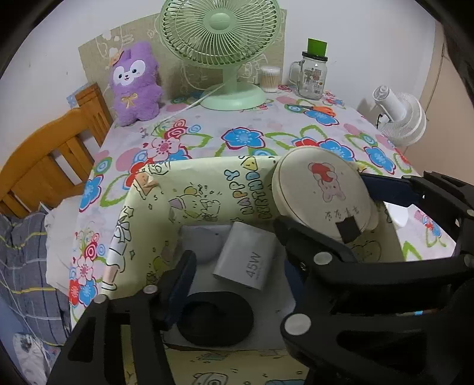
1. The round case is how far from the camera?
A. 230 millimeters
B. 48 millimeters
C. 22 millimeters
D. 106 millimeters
D
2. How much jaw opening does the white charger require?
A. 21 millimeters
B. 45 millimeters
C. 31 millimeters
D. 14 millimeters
B
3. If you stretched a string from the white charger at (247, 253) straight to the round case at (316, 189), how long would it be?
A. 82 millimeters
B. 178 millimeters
A
